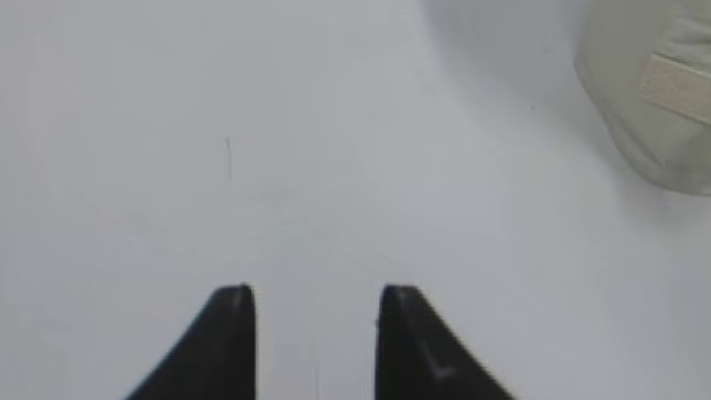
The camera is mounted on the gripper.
how far is the hand from the bag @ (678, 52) at the finger tips
Answer in centimetres. Digits only. 37.5
